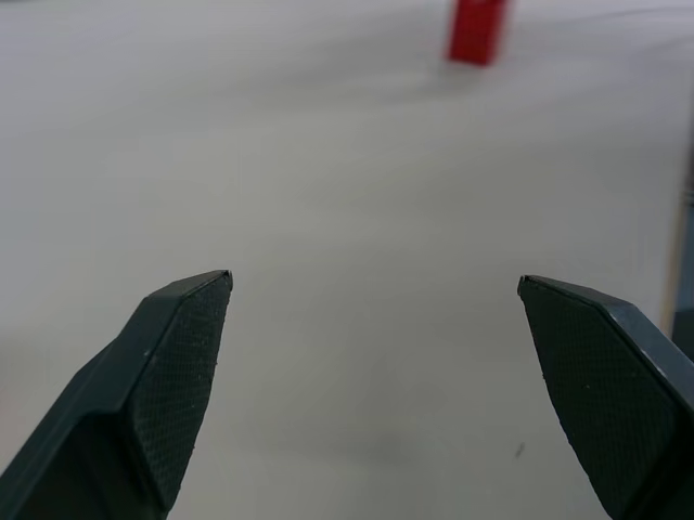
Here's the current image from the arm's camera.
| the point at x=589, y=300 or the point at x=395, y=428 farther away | The point at x=395, y=428. |
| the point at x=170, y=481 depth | 67 millimeters. |
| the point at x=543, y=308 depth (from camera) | 92 millimeters. |
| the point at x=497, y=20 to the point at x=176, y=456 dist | 305 millimeters. |
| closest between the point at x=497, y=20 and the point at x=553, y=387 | The point at x=553, y=387. |
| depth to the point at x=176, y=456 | 69 millimeters. |
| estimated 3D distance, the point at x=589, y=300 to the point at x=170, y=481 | 78 millimeters. |
